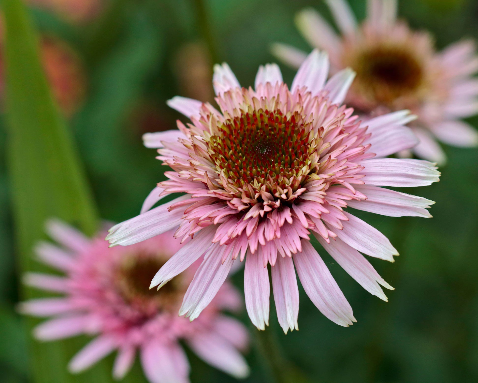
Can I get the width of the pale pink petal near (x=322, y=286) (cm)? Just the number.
0.8

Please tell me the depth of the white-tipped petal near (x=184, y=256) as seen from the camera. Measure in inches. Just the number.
7.0

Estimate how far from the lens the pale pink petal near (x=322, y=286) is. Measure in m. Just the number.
0.174

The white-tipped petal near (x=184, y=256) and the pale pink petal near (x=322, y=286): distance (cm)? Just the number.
3.6

